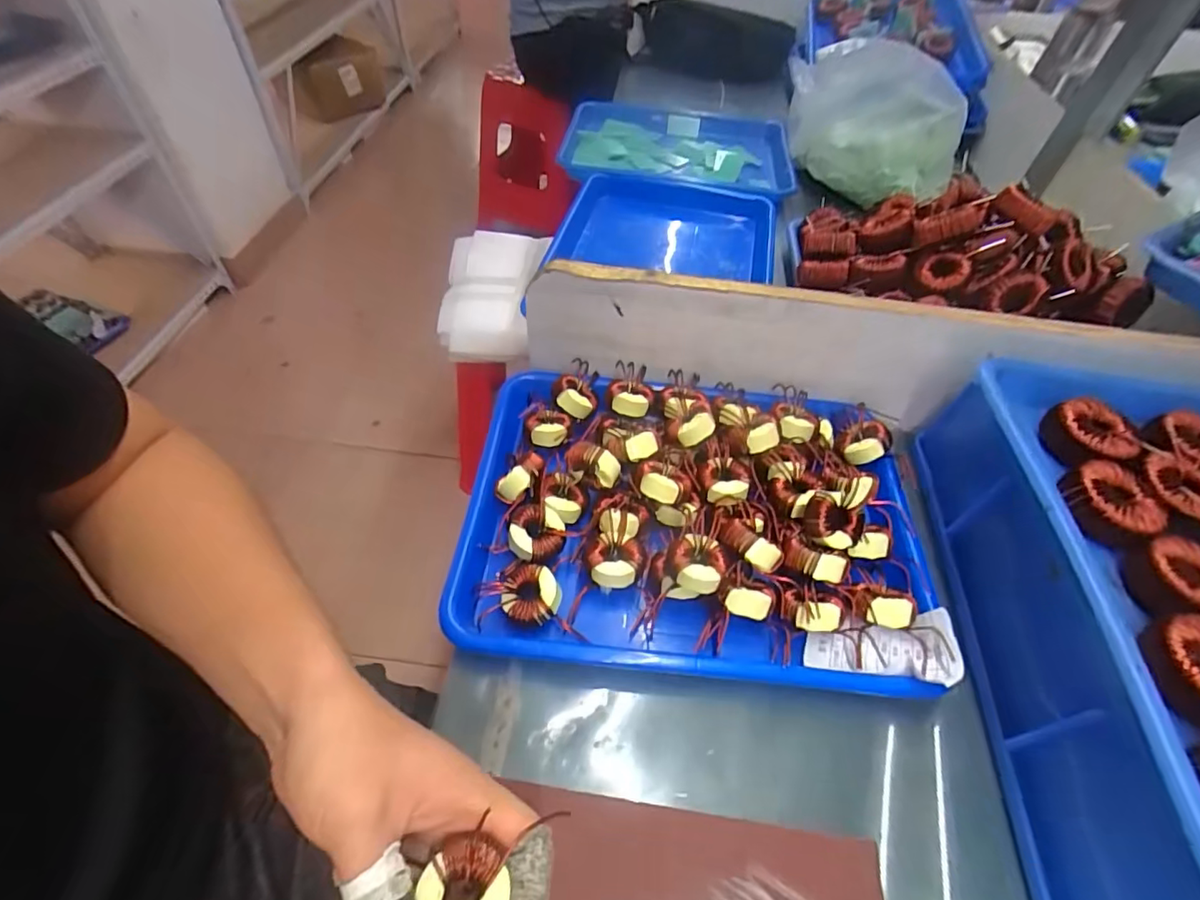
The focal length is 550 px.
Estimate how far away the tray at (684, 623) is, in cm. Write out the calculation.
Edge pixels: (439, 600), (962, 655)
Physical size ≈ 39.8 cm
Size in pixels = √((962 − 439)² + (655 − 600)²) = 526 px
Depth = focal length × physical size ÷ size in pixels = 550 × 39.8 ÷ 526 = 41.6 cm
